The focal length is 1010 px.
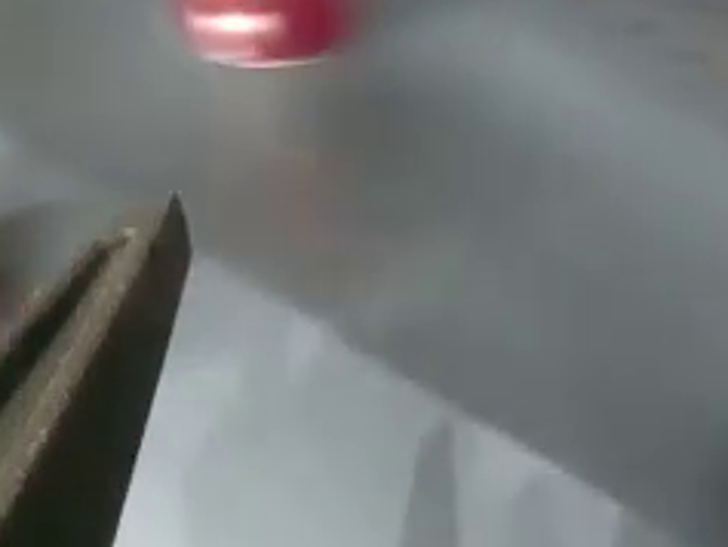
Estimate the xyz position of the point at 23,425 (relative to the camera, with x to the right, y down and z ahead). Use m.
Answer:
(-0.029, 0.013, 0.091)

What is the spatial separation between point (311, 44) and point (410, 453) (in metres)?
0.16

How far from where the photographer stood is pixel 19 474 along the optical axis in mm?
85

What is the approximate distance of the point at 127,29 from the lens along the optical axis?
402mm

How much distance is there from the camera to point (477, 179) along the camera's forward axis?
36.5 centimetres

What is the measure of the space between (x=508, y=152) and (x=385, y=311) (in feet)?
0.28

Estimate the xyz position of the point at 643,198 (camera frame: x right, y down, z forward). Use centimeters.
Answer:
(10.3, -2.8, 35.9)

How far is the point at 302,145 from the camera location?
0.37 m

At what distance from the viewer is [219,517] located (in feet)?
0.96

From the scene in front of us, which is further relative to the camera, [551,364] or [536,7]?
[536,7]

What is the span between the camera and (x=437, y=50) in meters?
0.40

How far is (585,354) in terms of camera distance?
32.3 cm

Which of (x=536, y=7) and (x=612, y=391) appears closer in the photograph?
(x=612, y=391)

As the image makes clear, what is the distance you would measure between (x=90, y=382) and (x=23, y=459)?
0.50 inches

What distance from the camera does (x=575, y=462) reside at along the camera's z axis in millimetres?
302

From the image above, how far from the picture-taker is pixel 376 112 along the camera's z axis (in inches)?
15.06

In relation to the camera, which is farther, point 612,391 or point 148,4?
point 148,4

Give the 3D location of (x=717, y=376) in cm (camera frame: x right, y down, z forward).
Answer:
(11.6, 3.4, 31.8)

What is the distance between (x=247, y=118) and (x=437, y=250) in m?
0.09

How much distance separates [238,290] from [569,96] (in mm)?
151

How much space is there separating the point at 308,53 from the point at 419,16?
0.06 m
